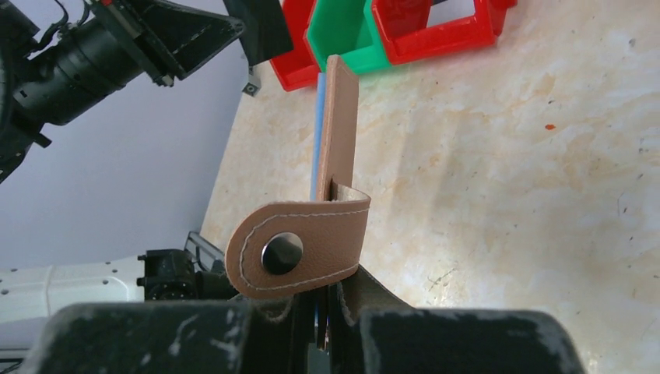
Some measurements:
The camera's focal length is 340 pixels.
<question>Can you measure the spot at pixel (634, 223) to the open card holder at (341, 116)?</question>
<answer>8.8 inches</answer>
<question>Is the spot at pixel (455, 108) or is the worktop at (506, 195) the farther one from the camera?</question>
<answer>the spot at pixel (455, 108)</answer>
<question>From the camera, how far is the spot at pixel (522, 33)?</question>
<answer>12.0 inches</answer>
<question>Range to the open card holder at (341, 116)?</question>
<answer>4.4 inches</answer>
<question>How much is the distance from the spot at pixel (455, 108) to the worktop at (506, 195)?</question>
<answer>4.2 inches</answer>
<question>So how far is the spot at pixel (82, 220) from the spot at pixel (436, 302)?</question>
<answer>28.2 inches</answer>
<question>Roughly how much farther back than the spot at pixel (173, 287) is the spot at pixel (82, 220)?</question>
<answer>8.1 inches</answer>
